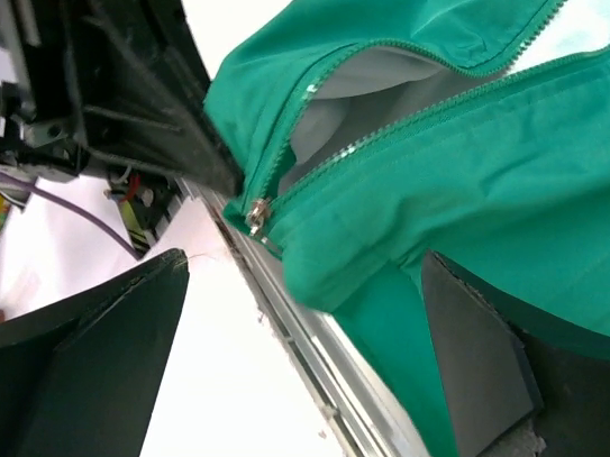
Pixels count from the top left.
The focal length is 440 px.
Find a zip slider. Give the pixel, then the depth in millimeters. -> (257,212), 197 mm
